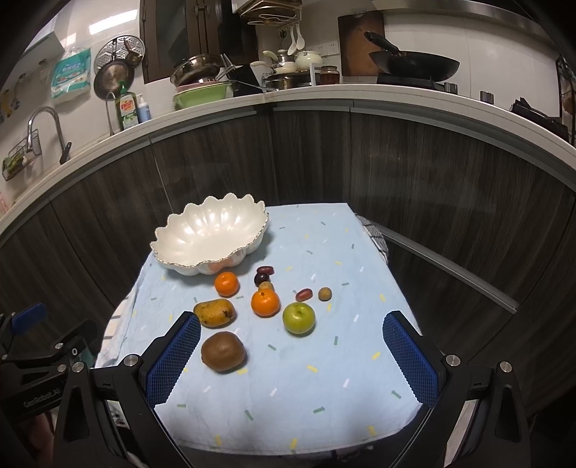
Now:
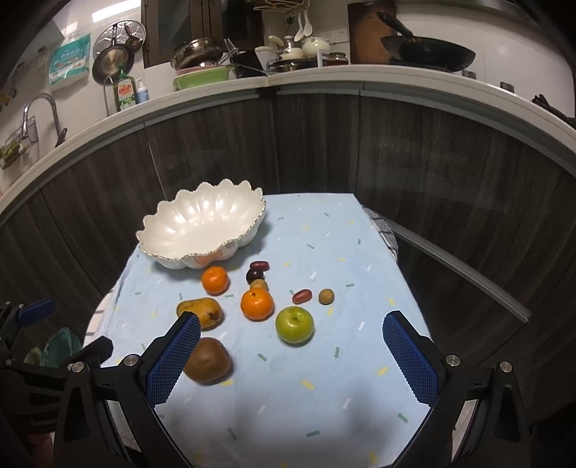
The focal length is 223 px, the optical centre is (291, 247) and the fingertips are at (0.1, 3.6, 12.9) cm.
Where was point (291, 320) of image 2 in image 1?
[296, 313]
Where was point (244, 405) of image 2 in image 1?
[258, 389]
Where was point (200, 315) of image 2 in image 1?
[214, 314]
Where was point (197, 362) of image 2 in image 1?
[217, 352]
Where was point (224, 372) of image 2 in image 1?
[240, 361]
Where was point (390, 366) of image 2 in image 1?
[382, 351]
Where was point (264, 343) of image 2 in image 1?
[273, 336]
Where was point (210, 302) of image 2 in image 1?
[224, 302]
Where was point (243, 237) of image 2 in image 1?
[250, 246]
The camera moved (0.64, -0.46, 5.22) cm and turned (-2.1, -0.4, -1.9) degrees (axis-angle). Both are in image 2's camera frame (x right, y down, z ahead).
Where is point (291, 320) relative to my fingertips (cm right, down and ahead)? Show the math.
Match in image 1: (296, 313)
Lens distortion: small
Without the rotation = (296, 313) rotated by (2.1, 0.4, 1.9) degrees = (295, 304)
Shift in y = 304 - 320 = -16 px
Pixels from centre = 304 - 247 = 57 px
Depth = (focal length * move down - pixels from centre * move ahead) / shift = (223 * (-0.46) - 57 * 5.22) / (-16) = (-102.58 - 297.54) / (-16) = -400.12 / (-16) = 25.0 cm
Right of the camera ~ 0.1 cm
Down from the camera ~ 8.5 cm
From the fingertips = (right, down, depth) - fingertips = (0.1, 8.5, 25.0) - (0.1, 3.6, 12.9) = (0.0, 4.9, 12.1) cm
If I closed now, would that point be between the fingertips? no
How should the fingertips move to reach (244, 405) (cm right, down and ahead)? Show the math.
Match in image 1: (258, 389)
Lens distortion: too large to triangulate
Estimated depth ~ 20.7 cm
Right of the camera ~ -5.4 cm
Down from the camera ~ 18.3 cm
From the fingertips = (right, down, depth) - fingertips = (-5.4, 18.3, 20.7) - (0.1, 3.6, 12.9) = (-5.5, 14.7, 7.8) cm
If I closed now, would that point be between the fingertips? no
